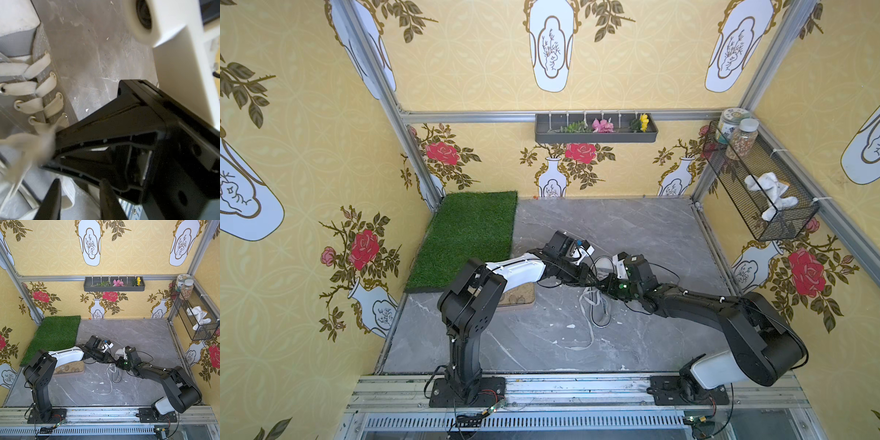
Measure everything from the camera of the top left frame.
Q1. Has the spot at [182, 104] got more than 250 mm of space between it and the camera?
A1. nope

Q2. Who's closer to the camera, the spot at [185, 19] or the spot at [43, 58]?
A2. The spot at [185, 19] is nearer.

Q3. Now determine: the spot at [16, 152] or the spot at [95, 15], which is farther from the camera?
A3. Looks like the spot at [95, 15].

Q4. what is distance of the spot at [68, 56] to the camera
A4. Approximately 199 mm.

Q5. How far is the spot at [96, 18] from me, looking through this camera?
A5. I'd estimate 248 mm.

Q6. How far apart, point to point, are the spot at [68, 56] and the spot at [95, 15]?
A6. The distance is about 94 mm.

